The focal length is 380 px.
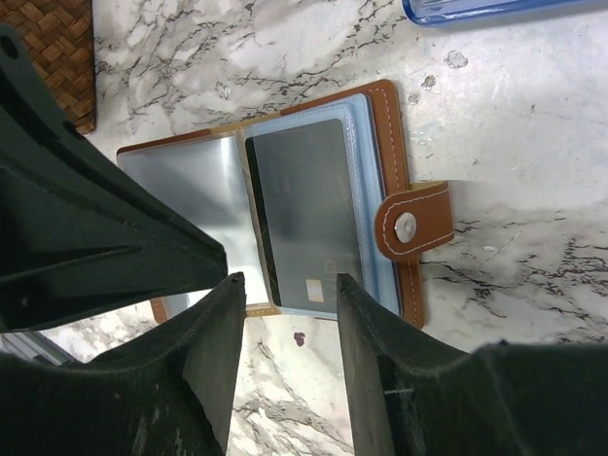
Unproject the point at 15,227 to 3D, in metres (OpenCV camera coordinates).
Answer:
(-0.101, 0.000, 0.132)

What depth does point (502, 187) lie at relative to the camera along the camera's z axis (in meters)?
0.133

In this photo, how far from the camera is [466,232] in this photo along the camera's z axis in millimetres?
144

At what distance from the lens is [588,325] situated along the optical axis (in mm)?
126

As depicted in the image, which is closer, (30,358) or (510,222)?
(510,222)

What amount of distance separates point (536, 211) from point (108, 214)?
0.488 feet

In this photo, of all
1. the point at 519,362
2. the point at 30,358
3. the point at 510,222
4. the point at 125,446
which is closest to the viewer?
the point at 519,362

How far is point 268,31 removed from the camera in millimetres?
178

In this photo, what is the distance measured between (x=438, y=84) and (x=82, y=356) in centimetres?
48.8

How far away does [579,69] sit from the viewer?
0.113 meters

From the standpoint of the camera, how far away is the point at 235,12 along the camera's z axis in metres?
0.187

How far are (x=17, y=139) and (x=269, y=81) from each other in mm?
107

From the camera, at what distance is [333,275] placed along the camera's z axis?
17.2cm

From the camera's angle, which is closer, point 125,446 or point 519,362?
point 519,362

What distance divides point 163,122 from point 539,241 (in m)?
0.217

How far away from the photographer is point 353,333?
108mm

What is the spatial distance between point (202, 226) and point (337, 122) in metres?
0.099

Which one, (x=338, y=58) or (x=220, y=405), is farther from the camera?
(x=338, y=58)

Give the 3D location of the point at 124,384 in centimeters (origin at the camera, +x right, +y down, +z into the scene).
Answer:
(-2.6, 2.2, 5.4)

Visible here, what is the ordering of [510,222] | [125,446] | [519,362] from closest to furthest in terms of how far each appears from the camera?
[519,362] → [125,446] → [510,222]

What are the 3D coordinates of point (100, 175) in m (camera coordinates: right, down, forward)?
(-0.077, -0.020, 0.143)

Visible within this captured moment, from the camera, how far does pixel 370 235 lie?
0.158 metres

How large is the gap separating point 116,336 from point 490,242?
0.360 m
